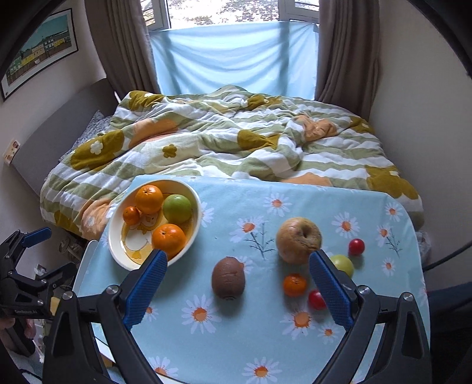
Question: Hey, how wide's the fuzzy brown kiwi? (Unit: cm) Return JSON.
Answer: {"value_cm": 4.8}

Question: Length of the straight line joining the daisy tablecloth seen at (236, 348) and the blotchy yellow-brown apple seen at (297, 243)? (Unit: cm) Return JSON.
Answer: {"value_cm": 17.7}

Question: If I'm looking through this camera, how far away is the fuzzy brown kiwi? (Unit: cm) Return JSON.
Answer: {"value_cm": 23.3}

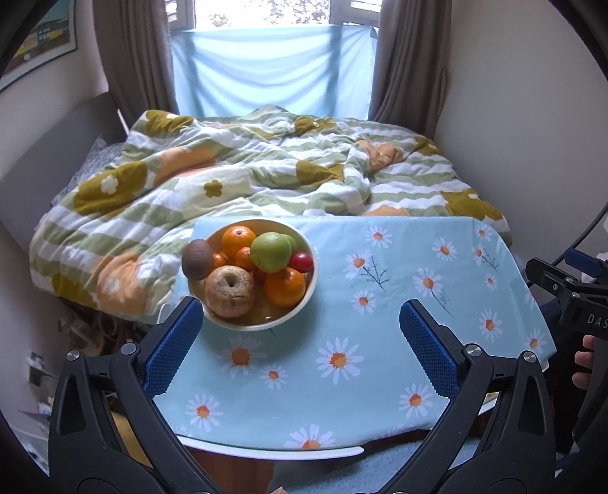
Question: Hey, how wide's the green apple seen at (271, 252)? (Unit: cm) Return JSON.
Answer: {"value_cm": 5.4}

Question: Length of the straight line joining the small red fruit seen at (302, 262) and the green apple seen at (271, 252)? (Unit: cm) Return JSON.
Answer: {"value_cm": 5.9}

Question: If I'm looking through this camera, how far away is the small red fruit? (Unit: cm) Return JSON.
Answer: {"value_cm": 33.3}

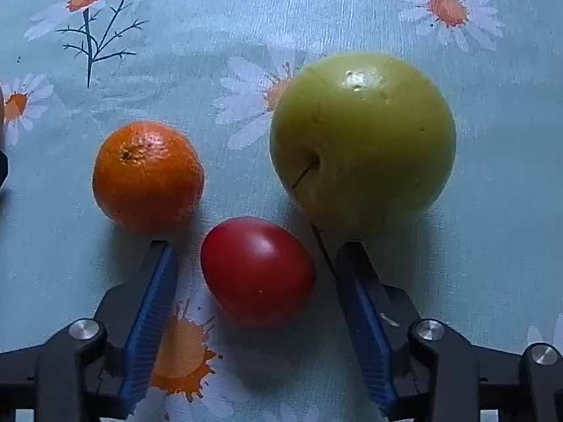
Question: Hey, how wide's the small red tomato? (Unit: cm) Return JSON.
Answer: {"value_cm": 2.9}

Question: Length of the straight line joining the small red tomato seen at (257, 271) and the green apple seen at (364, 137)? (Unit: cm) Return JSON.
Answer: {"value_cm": 4.4}

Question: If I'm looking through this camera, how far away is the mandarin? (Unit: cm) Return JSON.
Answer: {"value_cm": 11.2}

